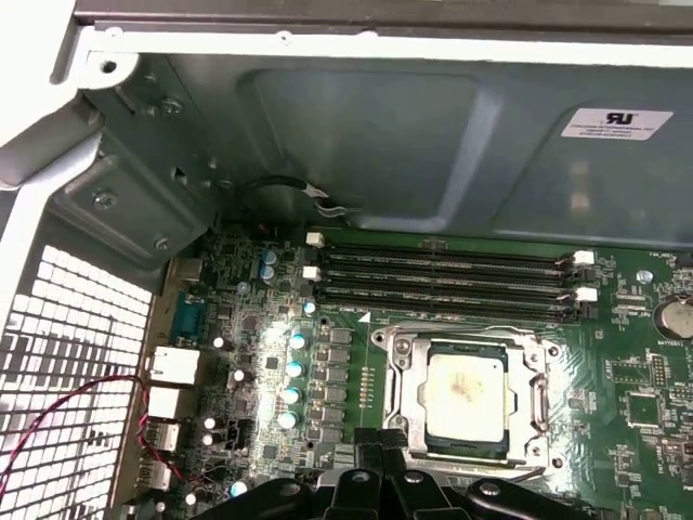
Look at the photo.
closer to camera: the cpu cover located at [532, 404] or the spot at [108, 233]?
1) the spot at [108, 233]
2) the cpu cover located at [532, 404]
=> 1)
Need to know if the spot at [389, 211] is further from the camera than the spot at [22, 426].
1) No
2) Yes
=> 2)
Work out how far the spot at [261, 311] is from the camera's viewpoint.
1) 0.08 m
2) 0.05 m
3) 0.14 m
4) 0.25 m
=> 4)
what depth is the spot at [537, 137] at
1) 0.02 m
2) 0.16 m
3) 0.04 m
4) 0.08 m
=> 2)
